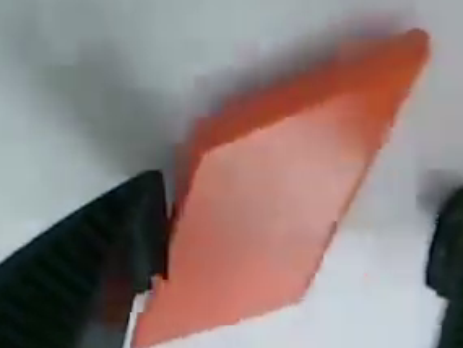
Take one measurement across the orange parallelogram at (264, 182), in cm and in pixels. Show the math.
Physical size: about 3.0 cm
Opposite edges: (187, 142), (338, 221)
Size in the image = sqrt((338 - 187)^2 + (221 - 142)^2) = 170 px
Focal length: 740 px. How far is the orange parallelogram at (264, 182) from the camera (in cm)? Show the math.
Depth = focal length * physical size / size in the image = 740 * 3.0 / 170 = 13.1 cm
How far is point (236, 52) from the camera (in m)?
0.12
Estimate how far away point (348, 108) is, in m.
0.12
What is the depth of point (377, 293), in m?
0.14
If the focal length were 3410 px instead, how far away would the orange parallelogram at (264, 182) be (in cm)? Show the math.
Depth = focal length * physical size / size in the image = 3410 * 3.0 / 170 = 60.2 cm
